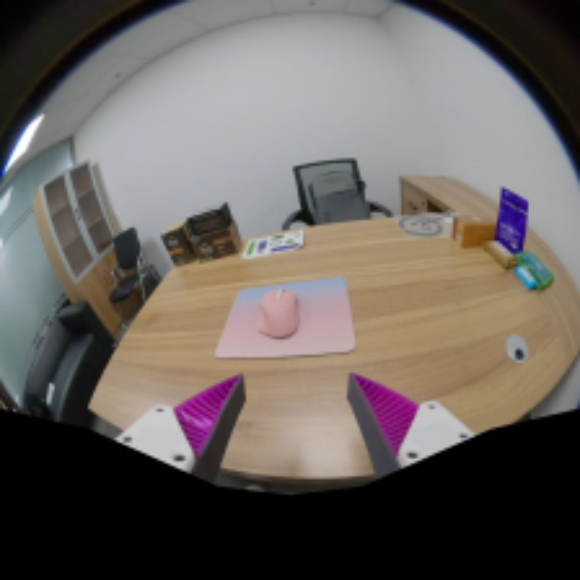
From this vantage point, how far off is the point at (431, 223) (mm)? I'd estimate 640 millimeters.
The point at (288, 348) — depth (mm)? It's about 386 millimeters away.
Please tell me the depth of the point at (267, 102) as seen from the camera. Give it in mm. Depth: 1290 millimeters.
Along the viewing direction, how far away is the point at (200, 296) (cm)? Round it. 59 centimeters from the camera.
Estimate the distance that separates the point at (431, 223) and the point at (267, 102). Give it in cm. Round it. I get 154 centimeters.
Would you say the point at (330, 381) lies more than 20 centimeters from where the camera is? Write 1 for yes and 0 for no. 1
